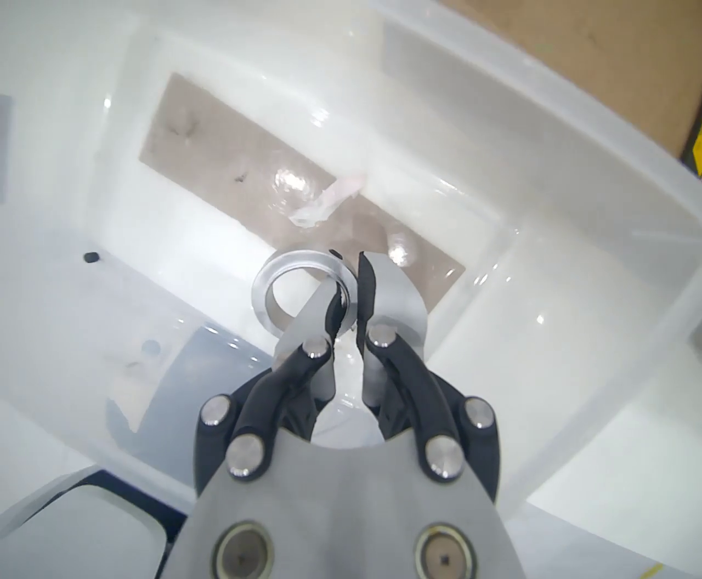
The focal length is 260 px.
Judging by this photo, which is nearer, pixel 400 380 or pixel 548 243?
pixel 400 380

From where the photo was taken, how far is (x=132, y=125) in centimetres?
15.7

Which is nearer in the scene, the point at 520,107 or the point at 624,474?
the point at 520,107

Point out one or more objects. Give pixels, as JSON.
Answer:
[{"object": "metal ring", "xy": [261, 298]}, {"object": "clear bin", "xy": [549, 126]}]

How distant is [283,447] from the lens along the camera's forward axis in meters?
0.060

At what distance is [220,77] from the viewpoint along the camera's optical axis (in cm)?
14.6

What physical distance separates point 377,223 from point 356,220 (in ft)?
0.042

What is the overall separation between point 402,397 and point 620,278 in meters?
0.180

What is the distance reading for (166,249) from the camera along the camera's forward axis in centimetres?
17.8

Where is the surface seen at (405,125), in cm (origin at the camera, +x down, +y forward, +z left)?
(-8.6, 14.5, -3.1)

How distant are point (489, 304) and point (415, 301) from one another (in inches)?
3.62

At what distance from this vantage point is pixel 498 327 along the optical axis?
0.563 feet

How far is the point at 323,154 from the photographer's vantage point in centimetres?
15.3

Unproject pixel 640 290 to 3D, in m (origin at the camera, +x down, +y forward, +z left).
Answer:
(0.007, 0.158, -0.188)

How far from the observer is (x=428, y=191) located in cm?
15.4

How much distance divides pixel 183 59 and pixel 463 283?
21.7 cm

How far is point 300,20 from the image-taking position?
0.442 ft

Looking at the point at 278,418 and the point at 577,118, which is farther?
the point at 577,118
